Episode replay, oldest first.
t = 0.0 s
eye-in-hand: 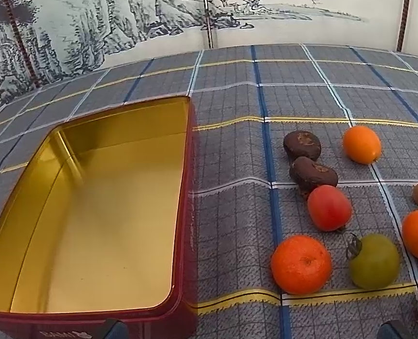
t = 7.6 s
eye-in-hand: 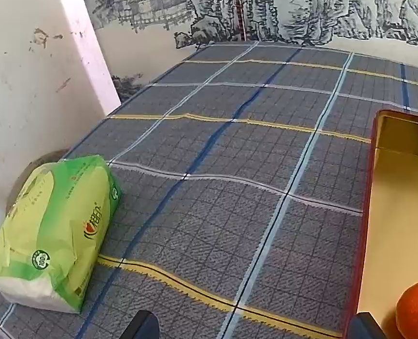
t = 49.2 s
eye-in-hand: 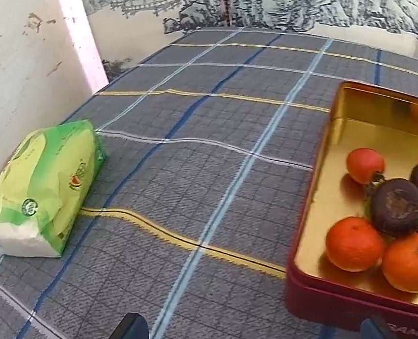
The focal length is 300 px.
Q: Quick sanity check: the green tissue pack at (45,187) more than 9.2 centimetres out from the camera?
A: Yes.
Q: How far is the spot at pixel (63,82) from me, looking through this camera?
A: 94.0 centimetres.
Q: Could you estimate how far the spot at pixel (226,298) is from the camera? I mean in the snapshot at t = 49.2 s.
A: 17.9 centimetres.
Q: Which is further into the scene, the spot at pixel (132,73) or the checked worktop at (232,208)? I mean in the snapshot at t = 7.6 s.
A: The spot at pixel (132,73).
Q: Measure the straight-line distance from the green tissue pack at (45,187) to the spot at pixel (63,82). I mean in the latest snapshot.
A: 87.3 centimetres.
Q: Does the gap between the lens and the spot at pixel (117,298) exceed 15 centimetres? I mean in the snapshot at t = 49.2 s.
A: Yes.
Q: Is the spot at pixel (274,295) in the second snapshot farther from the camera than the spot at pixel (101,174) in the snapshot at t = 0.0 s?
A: No.
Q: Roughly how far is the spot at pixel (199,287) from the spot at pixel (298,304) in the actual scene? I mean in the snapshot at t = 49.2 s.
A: 7.0 centimetres.
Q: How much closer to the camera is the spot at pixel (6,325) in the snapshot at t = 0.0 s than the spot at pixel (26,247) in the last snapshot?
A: 6.9 centimetres.
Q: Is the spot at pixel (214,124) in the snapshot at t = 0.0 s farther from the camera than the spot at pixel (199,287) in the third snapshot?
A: Yes.
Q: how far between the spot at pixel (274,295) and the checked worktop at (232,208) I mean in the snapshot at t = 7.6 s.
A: 8.3 centimetres.
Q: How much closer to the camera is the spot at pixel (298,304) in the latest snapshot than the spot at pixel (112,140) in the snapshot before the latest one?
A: 24.4 centimetres.
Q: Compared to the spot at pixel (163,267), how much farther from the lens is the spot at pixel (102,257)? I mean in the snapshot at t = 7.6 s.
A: 3.6 centimetres.
